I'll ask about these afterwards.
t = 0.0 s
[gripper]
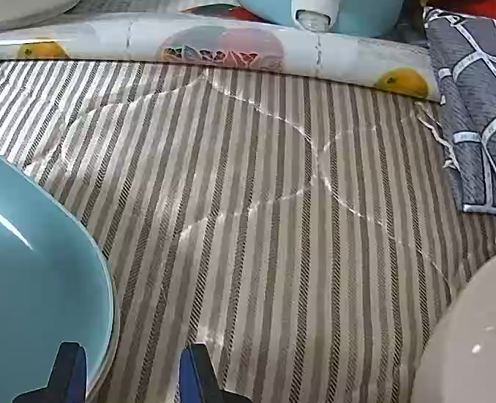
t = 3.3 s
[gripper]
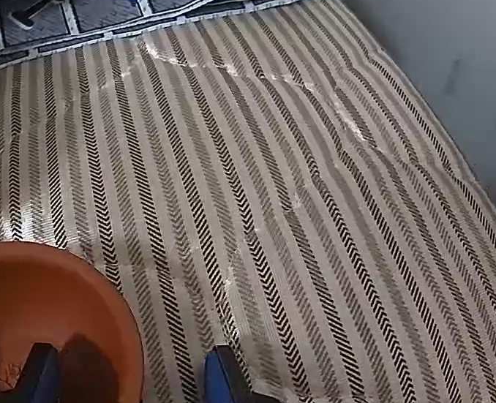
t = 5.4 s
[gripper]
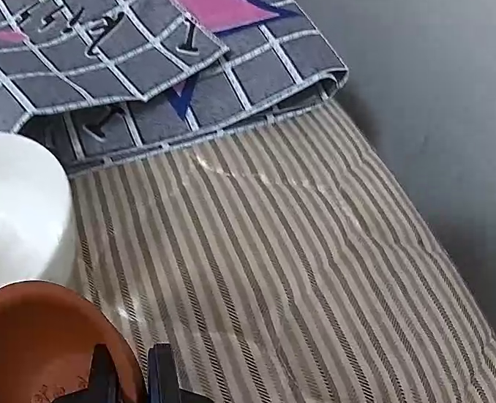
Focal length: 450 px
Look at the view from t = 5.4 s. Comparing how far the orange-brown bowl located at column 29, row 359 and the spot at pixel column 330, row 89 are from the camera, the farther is the spot at pixel column 330, row 89.
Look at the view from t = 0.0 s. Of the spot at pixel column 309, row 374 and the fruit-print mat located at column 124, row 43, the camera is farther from the fruit-print mat located at column 124, row 43.
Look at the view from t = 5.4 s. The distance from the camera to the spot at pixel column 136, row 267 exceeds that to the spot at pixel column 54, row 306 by 0.117 m.
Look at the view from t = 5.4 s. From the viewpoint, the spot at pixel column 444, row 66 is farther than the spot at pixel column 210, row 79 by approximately 0.057 m.
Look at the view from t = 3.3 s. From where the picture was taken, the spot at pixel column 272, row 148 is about 0.178 m away.
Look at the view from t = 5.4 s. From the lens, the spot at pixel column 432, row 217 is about 0.442 m away.
